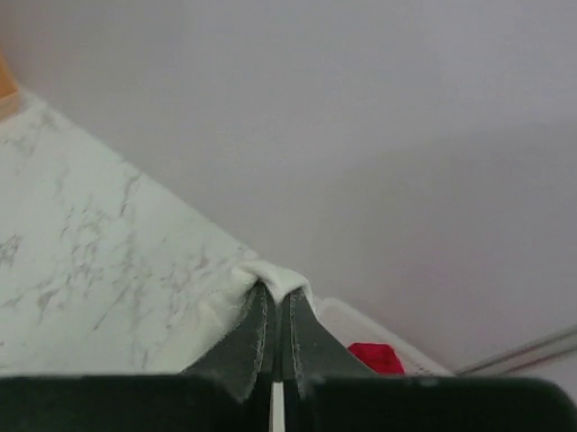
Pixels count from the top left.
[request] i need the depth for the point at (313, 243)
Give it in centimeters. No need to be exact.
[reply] 72cm or so.
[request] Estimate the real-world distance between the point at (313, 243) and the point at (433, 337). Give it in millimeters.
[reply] approx 275mm
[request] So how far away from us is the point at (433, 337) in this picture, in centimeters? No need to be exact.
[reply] The depth is 76cm.
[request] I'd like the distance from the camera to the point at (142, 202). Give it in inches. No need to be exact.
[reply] I'd estimate 28in.
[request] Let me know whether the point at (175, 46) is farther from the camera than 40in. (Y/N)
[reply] N
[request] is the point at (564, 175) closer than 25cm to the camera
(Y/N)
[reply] N
